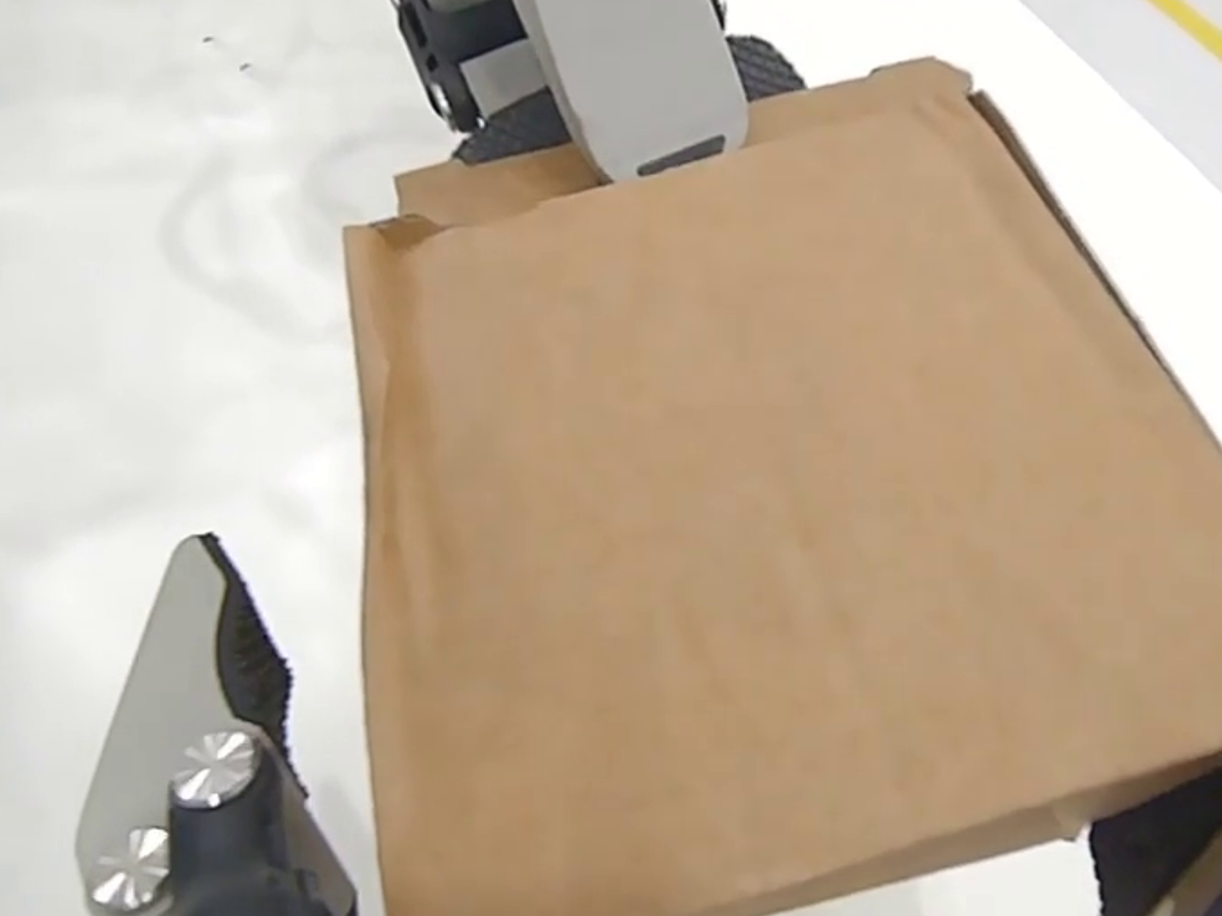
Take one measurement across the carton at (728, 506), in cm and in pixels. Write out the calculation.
True size: about 7.8 cm
Edge pixels: (364, 605), (1179, 385)
Apparent size = sqrt((1179 - 364)^2 + (605 - 385)^2) = 844 px
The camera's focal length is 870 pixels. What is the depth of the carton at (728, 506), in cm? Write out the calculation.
Distance from the camera = focal length * true size / apparent size = 870 * 7.8 / 844 = 8.0 cm
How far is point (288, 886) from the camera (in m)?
0.072
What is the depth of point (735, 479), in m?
0.080
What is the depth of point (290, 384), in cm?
25.2
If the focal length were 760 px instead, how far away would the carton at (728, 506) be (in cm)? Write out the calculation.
Distance from the camera = focal length * true size / apparent size = 760 * 7.8 / 844 = 7.0 cm
